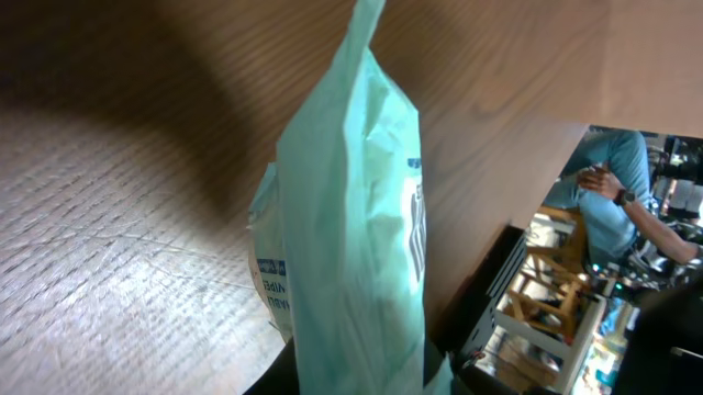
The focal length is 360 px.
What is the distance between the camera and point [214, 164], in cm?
Roughly 14.4 cm
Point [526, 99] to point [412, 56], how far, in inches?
Roughly 8.6 in
